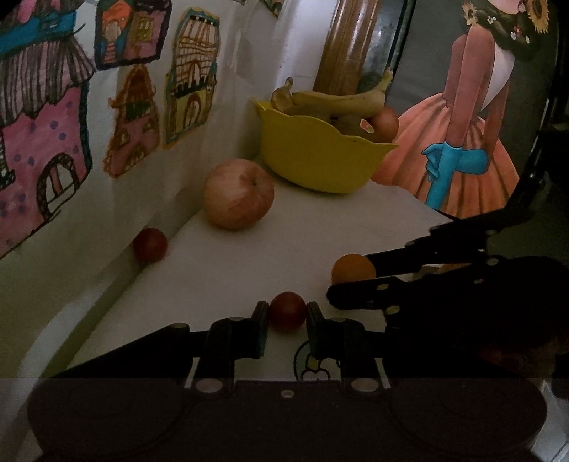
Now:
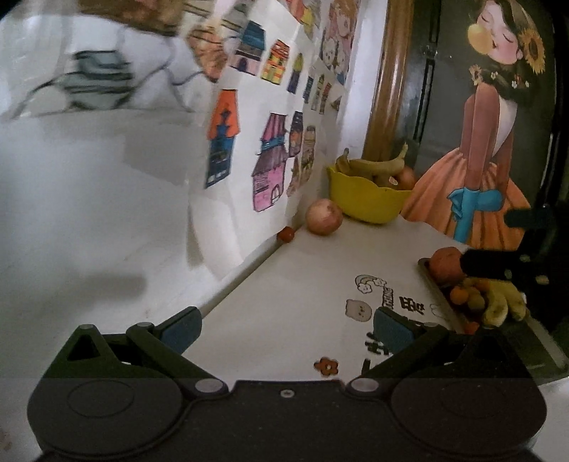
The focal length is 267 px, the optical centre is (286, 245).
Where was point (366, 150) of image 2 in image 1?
[320, 80]
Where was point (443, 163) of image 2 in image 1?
[421, 110]
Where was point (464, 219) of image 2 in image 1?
[440, 181]
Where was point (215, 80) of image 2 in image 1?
out of view
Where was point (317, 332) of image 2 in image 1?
out of view
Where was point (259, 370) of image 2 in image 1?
out of view
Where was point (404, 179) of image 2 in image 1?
[383, 125]
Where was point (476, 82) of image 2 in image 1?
[469, 22]
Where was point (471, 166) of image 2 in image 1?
[455, 118]
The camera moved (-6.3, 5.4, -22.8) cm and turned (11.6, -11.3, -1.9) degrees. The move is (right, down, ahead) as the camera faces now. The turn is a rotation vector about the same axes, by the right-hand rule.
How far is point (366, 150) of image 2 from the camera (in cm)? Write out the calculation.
Match in image 1: (320, 80)
Lens distortion: too large to triangulate
Depth by eye ≈ 67.0 cm
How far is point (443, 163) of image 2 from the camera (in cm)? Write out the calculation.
Match in image 1: (421, 110)
Lens distortion: too large to triangulate
Depth by eye ≈ 80.6 cm
